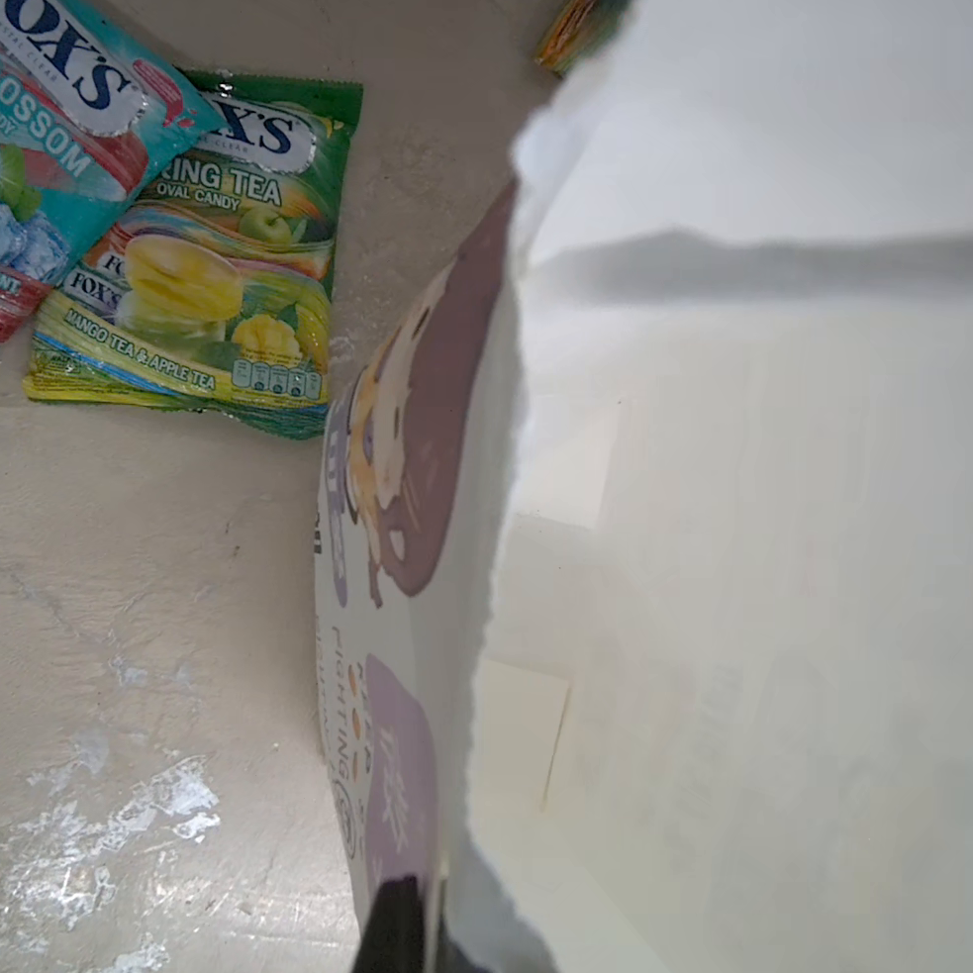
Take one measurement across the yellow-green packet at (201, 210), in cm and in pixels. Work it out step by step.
True span: about 14.8 cm
Opposite edges: (174, 408), (221, 74)
Span in the image = sqrt((221 - 174)^2 + (408 - 74)^2) = 337 px
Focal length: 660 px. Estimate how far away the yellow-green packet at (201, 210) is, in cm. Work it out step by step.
Depth = focal length * true span / span in the image = 660 * 14.8 / 337 = 29.0 cm
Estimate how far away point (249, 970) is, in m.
0.32
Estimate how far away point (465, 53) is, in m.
0.37
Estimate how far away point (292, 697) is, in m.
0.33
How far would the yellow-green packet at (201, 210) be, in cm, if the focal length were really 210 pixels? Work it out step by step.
Depth = focal length * true span / span in the image = 210 * 14.8 / 337 = 9.2 cm
